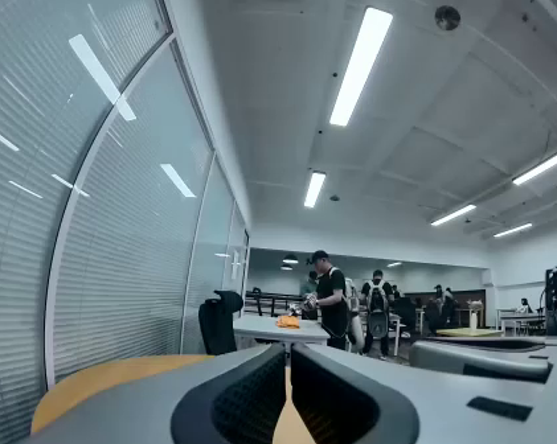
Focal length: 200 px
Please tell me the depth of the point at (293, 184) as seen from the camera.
4.6 meters.
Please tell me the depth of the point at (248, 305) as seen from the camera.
4.6 meters.
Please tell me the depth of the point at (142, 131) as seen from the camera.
0.8 meters.
